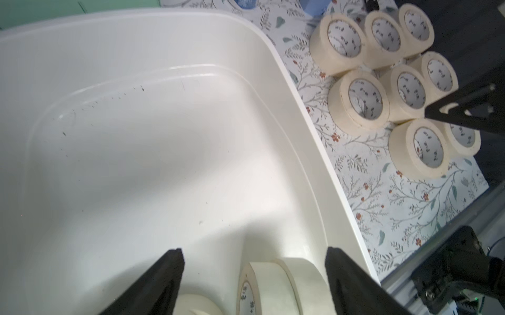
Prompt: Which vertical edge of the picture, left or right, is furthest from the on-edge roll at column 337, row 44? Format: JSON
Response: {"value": "left"}

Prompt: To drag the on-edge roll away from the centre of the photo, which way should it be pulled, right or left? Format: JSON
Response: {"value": "right"}

